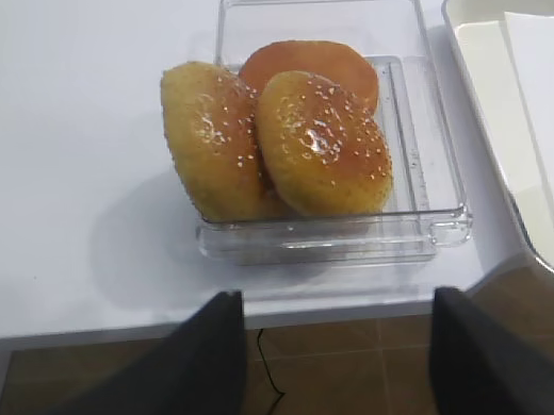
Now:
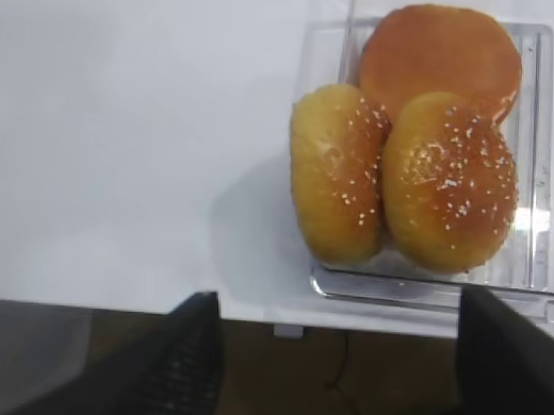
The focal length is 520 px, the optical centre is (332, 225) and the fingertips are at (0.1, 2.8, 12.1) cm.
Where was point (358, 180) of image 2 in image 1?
[232, 124]
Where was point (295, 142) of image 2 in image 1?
[165, 92]
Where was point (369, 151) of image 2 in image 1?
[241, 106]
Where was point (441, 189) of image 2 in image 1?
[312, 129]
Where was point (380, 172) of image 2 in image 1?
[255, 125]
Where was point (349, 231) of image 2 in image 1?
[229, 172]
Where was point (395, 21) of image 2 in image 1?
[263, 53]
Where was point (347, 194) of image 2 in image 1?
[221, 132]
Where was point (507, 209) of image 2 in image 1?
[381, 160]
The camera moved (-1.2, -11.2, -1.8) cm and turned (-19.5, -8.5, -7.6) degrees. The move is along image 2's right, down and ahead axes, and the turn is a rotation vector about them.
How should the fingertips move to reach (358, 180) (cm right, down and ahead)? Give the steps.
Match in image 1: (232, 124)
Lens distortion: small
Corrected for the turn = (232, 124) rotated by (19.5, 8.5, 7.6) degrees = (331, -87)
Parallax in y = -87 - 180 = -267 px
Pixels from centre = -87 - 225 = -312 px
Depth = (focal length × move down - pixels from centre × move ahead) / parallax = (520 × (-11.2) - (-312) × (-1.8)) / (-267) = (-5824 - 561.6) / (-267) = -6385.6 / (-267) = 23.9 cm
Right of the camera = (x - centre x) × depth / focal length = (358 - 332) × 23.9 / 520 = 1.2 cm
Down from the camera = (y - centre y) × depth / focal length = (180 - 225) × 23.9 / 520 = -2.1 cm
From the fingertips = (right, down, depth) - fingertips = (1.2, -2.1, 23.9) - (0.1, 2.8, 12.1) = (1.1, -4.9, 11.8) cm
Between the fingers? no
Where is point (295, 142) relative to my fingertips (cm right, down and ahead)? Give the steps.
Match in image 1: (165, 92)
Lens distortion: small
Corrected for the turn = (165, 92) rotated by (19.5, 8.5, 7.6) degrees = (261, -134)
Parallax in y = -134 - 142 = -276 px
Pixels from centre = -134 - 225 = -359 px
Depth = (focal length × move down - pixels from centre × move ahead) / parallax = (520 × (-11.2) - (-359) × (-1.8)) / (-276) = (-5824 - 646.2) / (-276) = -6470.2 / (-276) = 23.4 cm
Right of the camera = (x - centre x) × depth / focal length = (295 - 332) × 23.4 / 520 = -1.7 cm
Down from the camera = (y - centre y) × depth / focal length = (142 - 225) × 23.4 / 520 = -3.7 cm
From the fingertips = (right, down, depth) - fingertips = (-1.7, -3.7, 23.4) - (0.1, 2.8, 12.1) = (-1.8, -6.5, 11.3) cm
Between the fingers? no
